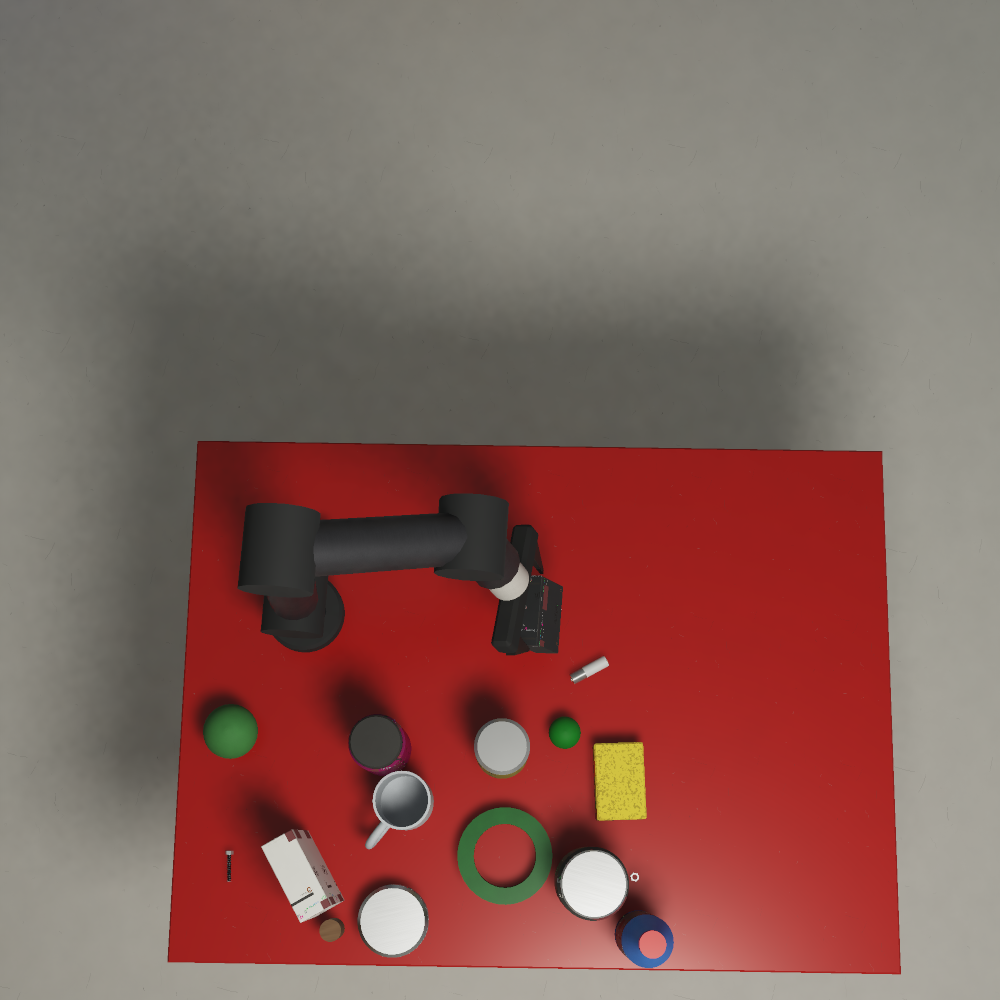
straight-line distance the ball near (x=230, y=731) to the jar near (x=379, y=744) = 21 cm
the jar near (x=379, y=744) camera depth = 183 cm
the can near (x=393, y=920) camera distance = 190 cm
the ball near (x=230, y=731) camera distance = 192 cm
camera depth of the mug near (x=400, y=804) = 196 cm
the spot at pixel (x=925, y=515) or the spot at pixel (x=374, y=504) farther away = the spot at pixel (x=925, y=515)
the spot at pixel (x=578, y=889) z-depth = 182 cm
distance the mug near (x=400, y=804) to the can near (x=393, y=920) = 14 cm
